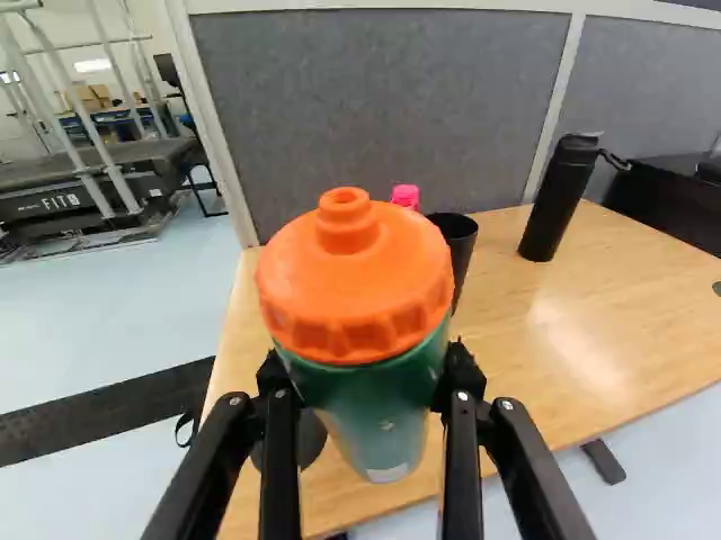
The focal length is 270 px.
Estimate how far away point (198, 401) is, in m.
1.10
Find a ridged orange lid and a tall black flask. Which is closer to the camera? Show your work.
Ridged orange lid: at (354, 278), depth: about 7.7 cm
Tall black flask: at (569, 169), depth: about 48.4 cm
Comparison: 7.7 < 48.4
Closer to the camera: ridged orange lid
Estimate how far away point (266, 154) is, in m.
0.60
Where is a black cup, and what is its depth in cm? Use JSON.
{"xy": [459, 242], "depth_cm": 36.0}
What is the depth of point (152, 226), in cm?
232.0
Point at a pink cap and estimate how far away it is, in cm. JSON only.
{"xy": [407, 194], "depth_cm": 49.9}
